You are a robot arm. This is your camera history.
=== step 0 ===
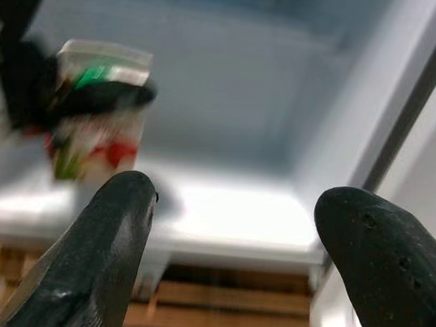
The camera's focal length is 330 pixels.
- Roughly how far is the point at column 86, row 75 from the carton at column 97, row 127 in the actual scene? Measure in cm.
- around 4.3 cm
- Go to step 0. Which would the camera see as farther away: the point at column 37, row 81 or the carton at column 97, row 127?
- the carton at column 97, row 127
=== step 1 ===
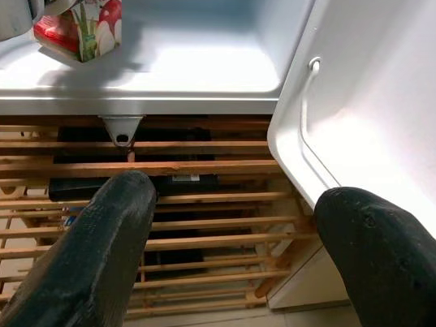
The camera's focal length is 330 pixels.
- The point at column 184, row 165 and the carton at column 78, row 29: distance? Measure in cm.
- around 16.4 cm
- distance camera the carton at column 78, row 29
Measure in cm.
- around 31.0 cm
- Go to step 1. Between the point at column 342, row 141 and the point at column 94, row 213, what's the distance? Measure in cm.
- around 21.2 cm
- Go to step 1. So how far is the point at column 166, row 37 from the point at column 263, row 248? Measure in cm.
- around 51.1 cm
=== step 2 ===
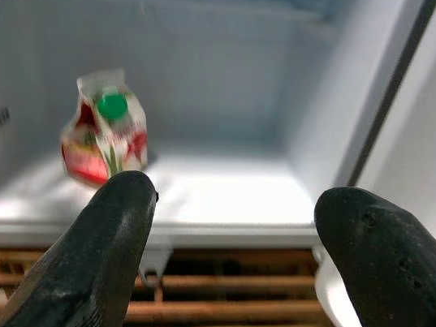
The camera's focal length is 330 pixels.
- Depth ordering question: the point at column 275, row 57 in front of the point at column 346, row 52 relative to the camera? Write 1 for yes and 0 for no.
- 0
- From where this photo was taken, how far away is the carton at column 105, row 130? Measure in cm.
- around 32.0 cm
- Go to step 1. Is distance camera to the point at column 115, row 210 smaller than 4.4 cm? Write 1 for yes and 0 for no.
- 0
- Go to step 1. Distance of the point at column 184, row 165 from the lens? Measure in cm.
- around 32.9 cm
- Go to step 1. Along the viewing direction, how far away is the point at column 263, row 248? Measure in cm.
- around 72.9 cm
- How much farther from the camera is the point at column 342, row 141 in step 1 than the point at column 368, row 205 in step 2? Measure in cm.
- 16.5 cm
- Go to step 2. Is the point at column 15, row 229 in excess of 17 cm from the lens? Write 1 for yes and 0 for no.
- 1
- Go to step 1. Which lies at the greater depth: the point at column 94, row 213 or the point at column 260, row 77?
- the point at column 260, row 77
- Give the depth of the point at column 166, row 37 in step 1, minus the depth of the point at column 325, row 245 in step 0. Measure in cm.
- 28.0 cm
